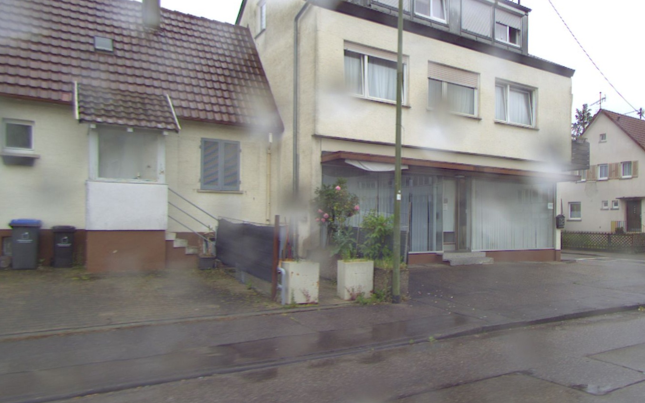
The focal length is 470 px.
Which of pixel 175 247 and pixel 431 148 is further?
pixel 431 148

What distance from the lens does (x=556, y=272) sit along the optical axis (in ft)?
41.0

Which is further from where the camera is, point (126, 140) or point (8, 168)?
point (126, 140)

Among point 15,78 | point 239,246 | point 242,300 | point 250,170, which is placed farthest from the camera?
point 250,170

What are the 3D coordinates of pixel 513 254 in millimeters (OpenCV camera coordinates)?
(6581, 1758, 15652)

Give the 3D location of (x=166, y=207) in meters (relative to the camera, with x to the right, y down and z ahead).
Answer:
(-4.01, 0.15, 12.59)

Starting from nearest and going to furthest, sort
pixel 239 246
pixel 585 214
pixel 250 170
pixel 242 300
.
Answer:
pixel 242 300 → pixel 239 246 → pixel 250 170 → pixel 585 214

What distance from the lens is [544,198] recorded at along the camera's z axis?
55.2 feet

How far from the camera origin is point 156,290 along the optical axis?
873 cm

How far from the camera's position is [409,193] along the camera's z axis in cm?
1395

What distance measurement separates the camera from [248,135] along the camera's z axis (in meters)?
13.7

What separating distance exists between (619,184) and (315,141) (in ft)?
95.9

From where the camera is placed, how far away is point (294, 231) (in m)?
12.6

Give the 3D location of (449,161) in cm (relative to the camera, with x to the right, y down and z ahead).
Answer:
(358, -108, 1299)

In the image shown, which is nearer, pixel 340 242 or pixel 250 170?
pixel 340 242

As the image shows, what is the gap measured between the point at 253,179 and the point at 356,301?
243 inches

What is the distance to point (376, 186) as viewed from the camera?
1338 cm

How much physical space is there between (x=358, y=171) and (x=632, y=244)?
77.8 ft

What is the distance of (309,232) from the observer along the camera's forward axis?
11967 millimetres

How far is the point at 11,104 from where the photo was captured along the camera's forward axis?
36.5 feet

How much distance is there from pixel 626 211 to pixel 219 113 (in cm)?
3070

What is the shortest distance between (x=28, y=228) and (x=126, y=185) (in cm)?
213

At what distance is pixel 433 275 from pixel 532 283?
2.29 metres
